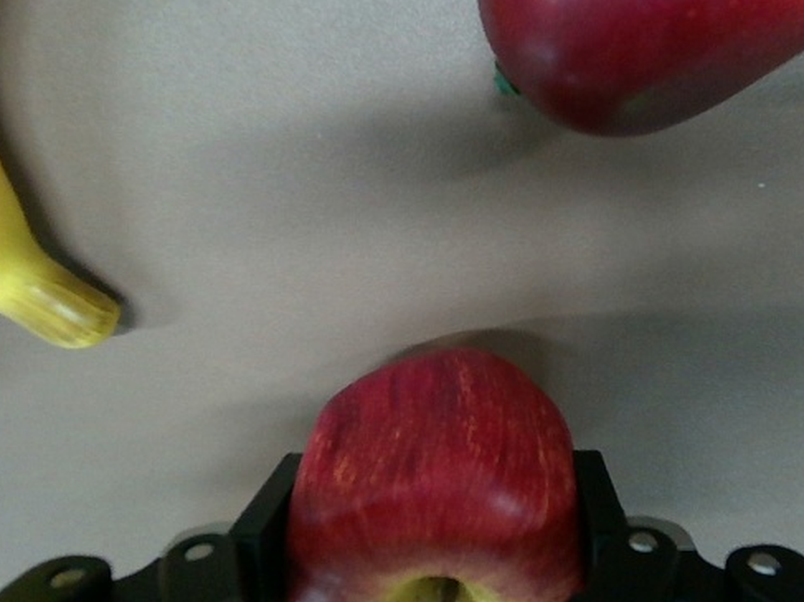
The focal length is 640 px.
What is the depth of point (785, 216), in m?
0.15
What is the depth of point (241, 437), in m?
0.19
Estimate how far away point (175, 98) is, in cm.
15.6
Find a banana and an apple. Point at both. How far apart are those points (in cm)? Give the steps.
Banana: at (4, 272), depth ≈ 15.5 cm
Apple: at (433, 508), depth ≈ 12.1 cm
Offset in the image plane ≈ 11.6 cm
Depth offset = 15.5 − 12.1 = 3.4 cm
Distance = √(offset in the image plane² + depth offset²) = √(11.6² + 3.4²) = 12.1 cm
